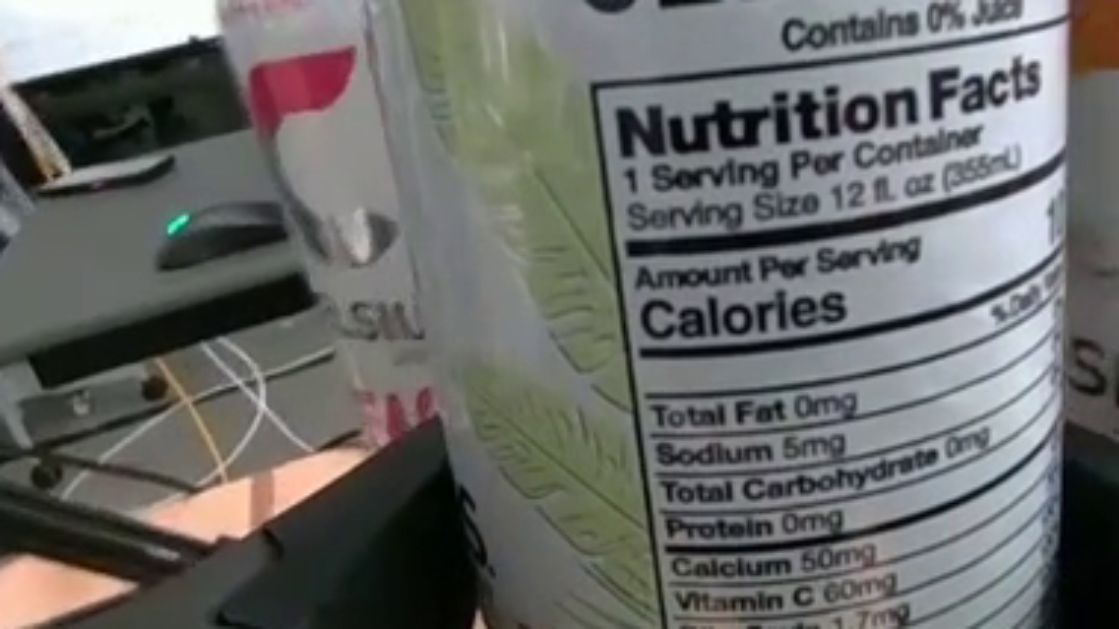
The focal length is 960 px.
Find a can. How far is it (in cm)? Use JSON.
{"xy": [739, 284], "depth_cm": 6.3}
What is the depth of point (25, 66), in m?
2.557
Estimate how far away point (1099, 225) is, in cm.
10.2
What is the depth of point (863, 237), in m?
0.063
